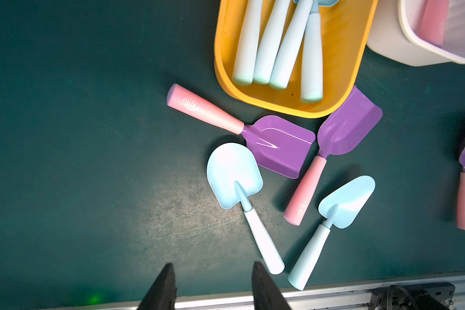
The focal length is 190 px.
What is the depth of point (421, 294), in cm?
38.1
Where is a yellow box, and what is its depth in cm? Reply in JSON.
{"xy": [347, 18], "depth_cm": 22.9}
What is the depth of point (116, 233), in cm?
27.0
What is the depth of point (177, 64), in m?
0.24
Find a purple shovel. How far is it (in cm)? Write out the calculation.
Pixel: (347, 125)
Opposite edges: (290, 201), (368, 99)
Size in the image = sqrt((368 - 290)^2 + (201 - 99)^2) = 128 px
Physical size ≈ 18.1 cm
Distance from the camera = focal length * physical size / size in the image = 190 * 18.1 / 128 = 26.9 cm
